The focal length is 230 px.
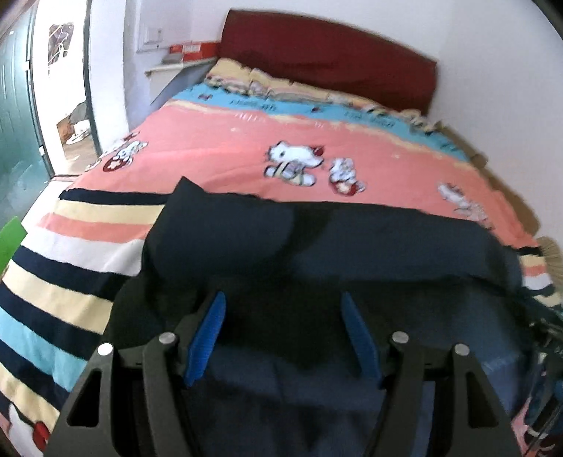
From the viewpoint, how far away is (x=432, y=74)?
103.1 cm

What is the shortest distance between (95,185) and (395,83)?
5.299 feet

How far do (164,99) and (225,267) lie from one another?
128.3 centimetres

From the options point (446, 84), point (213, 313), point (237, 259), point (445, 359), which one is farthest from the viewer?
point (446, 84)

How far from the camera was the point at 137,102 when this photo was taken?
2.798 feet

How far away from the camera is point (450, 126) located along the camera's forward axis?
41.00 inches

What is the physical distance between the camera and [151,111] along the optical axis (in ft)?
3.24

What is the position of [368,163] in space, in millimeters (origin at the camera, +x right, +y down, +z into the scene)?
(236, -178, 571)

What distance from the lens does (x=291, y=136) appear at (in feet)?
1.97

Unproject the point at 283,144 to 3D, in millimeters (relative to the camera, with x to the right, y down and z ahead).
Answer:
(6, -208, 538)

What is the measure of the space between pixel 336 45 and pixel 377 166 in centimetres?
104.3

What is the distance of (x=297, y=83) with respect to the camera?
1163 mm

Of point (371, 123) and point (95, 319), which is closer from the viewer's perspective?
point (95, 319)

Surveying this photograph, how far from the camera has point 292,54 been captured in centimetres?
106.0

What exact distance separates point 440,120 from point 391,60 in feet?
1.70

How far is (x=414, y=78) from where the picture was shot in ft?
3.54

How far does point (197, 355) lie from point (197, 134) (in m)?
0.58

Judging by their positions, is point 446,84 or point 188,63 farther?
point 446,84

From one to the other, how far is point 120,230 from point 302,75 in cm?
132.8

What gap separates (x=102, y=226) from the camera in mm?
271

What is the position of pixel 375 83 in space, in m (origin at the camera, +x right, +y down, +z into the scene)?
(0.593, -0.933, 1.142)

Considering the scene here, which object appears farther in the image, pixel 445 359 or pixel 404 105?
pixel 404 105

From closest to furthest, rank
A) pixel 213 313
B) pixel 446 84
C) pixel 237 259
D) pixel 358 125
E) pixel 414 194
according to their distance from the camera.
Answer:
pixel 213 313 → pixel 237 259 → pixel 414 194 → pixel 358 125 → pixel 446 84
